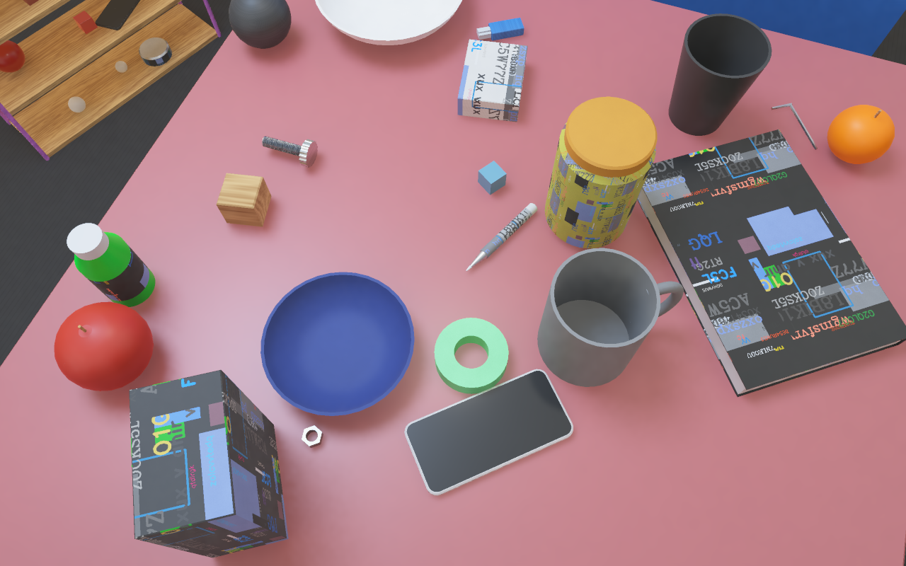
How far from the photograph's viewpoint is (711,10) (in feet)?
3.803

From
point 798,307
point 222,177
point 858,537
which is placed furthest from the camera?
point 222,177

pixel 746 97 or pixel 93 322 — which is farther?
pixel 746 97

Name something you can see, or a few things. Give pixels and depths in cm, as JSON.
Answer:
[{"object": "pen", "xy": [504, 234], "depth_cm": 69.8}, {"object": "nut", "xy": [309, 431], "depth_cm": 61.8}]

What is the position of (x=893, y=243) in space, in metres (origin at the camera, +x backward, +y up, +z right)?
(-0.703, 0.040, 0.446)

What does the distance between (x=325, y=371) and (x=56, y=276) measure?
4.548 ft

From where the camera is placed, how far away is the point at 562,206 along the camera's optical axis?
2.152 ft

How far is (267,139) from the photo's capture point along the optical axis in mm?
740

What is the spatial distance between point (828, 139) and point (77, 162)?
182.1 centimetres

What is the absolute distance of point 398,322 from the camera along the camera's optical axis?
0.649 m

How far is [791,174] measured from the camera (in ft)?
2.337

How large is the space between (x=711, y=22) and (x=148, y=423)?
636 millimetres

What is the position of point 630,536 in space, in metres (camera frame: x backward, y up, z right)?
(-0.583, -0.213, 0.149)

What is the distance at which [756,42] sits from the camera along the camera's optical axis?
0.697 m

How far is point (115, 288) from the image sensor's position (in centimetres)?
64.1

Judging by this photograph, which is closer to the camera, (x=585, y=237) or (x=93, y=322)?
(x=93, y=322)

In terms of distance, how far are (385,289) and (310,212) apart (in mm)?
138

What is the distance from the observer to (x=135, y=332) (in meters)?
0.606
